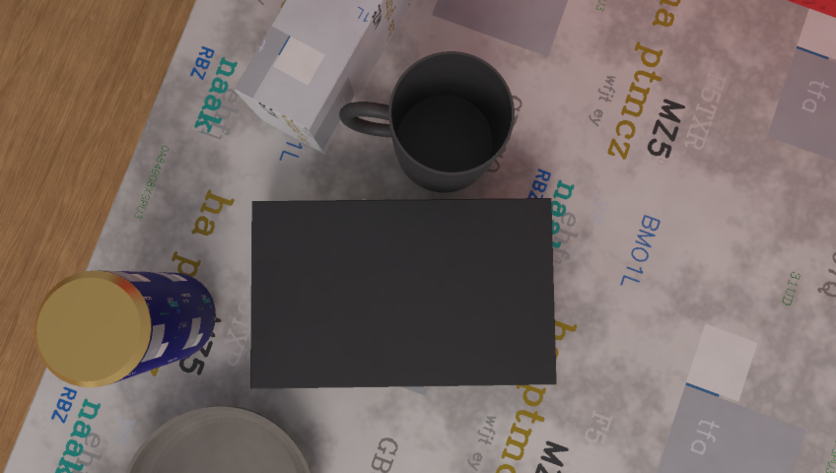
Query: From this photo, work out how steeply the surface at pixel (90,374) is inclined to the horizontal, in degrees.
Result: 0°
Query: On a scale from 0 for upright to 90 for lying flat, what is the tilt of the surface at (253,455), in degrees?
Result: 90°
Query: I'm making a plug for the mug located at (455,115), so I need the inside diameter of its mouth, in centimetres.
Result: 8 centimetres
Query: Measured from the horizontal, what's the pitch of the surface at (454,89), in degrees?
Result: 88°
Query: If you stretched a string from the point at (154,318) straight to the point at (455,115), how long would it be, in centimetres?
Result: 26 centimetres
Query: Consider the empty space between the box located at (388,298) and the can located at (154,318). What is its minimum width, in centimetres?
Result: 4 centimetres
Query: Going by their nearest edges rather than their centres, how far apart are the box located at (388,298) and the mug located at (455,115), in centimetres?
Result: 1 centimetre
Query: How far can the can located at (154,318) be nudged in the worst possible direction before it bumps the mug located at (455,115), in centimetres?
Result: 16 centimetres
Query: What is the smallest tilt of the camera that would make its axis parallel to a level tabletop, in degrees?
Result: 86°
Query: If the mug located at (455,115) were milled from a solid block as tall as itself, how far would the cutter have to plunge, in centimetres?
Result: 8 centimetres
